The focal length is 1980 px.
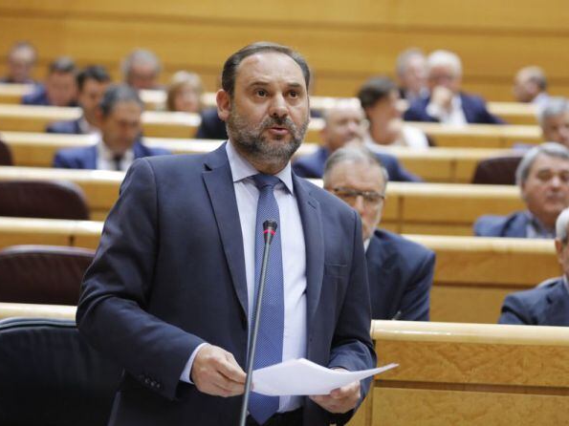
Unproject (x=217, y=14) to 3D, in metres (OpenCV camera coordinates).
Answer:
(-0.54, -1.60, 15.95)

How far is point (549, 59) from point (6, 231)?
1020cm

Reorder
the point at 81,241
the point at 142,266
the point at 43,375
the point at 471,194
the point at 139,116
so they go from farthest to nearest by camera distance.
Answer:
the point at 139,116
the point at 471,194
the point at 81,241
the point at 43,375
the point at 142,266

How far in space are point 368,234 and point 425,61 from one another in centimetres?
890

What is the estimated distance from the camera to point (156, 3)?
1601cm

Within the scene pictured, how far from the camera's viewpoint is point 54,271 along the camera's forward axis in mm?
5215

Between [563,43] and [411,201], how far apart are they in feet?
27.6

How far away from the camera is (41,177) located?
730 centimetres

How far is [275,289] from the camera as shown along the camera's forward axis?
302cm

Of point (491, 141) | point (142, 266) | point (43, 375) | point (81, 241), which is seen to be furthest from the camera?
point (491, 141)

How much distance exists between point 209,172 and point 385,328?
0.97 metres

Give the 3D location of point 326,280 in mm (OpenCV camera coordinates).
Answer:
(67, 107, 3136)

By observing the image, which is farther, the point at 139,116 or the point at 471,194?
the point at 139,116

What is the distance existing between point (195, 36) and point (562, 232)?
1082 cm

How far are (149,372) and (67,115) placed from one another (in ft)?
29.1

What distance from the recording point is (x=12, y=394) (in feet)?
11.4

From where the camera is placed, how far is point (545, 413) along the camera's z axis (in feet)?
12.6

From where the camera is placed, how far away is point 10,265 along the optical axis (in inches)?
203

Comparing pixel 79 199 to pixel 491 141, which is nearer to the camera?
pixel 79 199

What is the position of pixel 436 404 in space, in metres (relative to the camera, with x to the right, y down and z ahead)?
(0.30, 0.38, 3.88)

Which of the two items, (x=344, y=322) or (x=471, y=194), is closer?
(x=344, y=322)

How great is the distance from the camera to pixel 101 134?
918 centimetres

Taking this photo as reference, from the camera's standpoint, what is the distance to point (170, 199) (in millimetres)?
2999
